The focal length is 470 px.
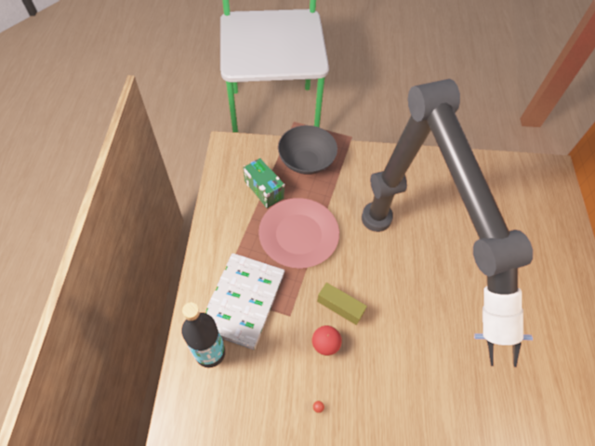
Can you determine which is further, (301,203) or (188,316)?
(301,203)

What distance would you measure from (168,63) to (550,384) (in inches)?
91.27

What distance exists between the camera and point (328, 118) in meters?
2.408

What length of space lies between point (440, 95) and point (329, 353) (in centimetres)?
63.7

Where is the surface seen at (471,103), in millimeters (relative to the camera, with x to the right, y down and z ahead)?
(916, -628, 2493)

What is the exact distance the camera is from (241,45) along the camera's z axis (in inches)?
78.13

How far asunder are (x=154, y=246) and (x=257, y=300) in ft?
2.063

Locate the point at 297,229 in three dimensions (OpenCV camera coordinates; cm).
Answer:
(0.1, 2.0, 135.4)

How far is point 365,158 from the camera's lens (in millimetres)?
1503

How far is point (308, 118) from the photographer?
2.404 m

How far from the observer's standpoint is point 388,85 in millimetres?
2545

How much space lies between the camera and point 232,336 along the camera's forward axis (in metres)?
1.166

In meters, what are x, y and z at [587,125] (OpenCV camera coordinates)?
(1.484, -0.498, 2.435)

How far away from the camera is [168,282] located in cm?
189.8

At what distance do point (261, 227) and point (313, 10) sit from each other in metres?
1.233

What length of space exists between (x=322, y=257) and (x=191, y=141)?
126.3 cm

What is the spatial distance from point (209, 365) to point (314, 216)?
1.661 ft

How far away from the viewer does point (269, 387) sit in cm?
113.4

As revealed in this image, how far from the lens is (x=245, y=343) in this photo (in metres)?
1.159
